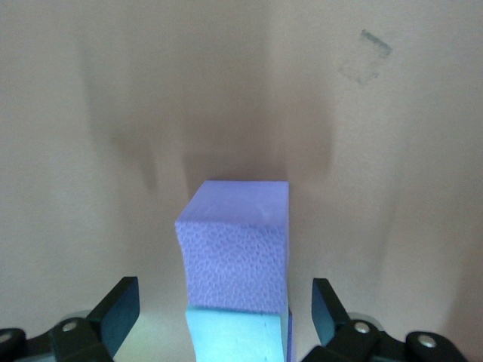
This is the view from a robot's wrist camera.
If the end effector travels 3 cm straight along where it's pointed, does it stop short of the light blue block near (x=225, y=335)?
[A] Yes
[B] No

B

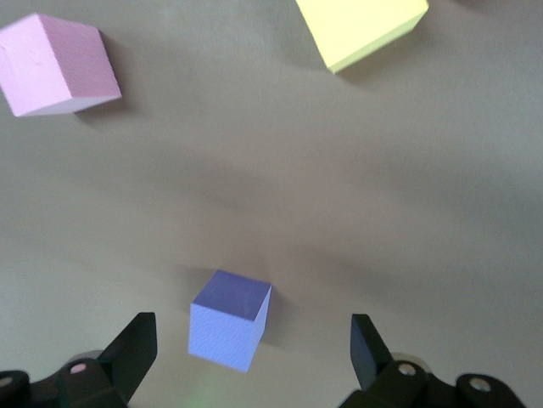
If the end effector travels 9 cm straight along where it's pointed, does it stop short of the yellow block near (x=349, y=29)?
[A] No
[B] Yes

A

